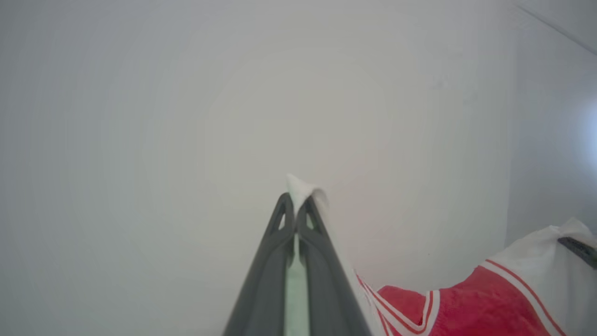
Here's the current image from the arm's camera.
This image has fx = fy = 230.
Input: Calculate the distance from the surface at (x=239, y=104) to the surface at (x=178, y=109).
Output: 9.0 centimeters
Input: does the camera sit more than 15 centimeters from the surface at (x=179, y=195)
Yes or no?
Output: yes
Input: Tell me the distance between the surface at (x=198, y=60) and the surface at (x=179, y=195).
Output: 20.7 centimeters
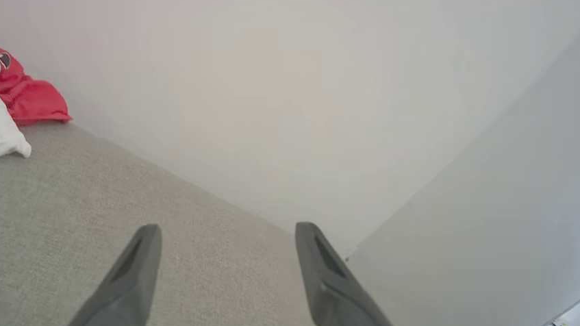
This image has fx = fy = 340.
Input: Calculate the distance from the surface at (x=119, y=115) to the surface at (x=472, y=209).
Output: 81.4 centimeters
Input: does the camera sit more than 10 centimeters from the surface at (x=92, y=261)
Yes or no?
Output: yes
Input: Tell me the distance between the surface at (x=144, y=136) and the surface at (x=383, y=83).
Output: 44.1 centimeters
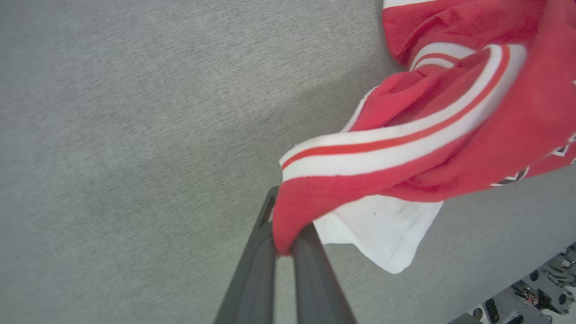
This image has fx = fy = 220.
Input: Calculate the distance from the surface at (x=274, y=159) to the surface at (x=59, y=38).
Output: 19.8 centimeters
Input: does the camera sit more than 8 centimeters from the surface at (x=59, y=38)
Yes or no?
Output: yes
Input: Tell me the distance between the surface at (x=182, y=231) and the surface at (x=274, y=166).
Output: 8.3 centimeters
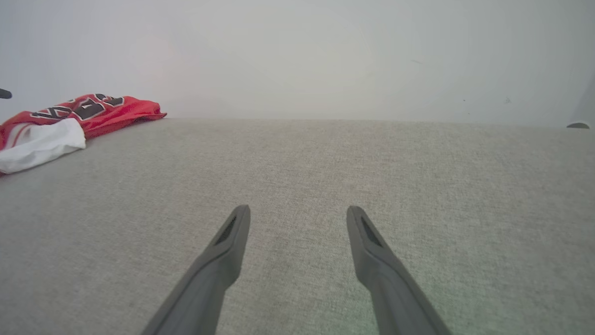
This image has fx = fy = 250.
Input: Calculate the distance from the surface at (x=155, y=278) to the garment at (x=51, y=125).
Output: 36.7 centimeters
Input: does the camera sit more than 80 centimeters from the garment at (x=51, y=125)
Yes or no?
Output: no
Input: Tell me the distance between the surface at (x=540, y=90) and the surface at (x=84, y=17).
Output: 91.6 centimeters
